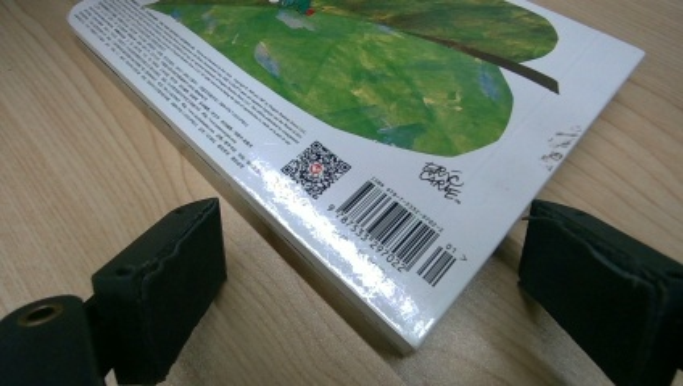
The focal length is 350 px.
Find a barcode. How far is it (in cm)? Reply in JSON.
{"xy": [371, 209], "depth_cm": 9.4}
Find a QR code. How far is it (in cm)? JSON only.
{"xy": [316, 168], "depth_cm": 10.1}
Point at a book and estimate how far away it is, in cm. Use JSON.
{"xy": [387, 116], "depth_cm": 10.8}
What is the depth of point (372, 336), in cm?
9.1
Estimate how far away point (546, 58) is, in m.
0.118
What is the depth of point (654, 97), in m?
0.129
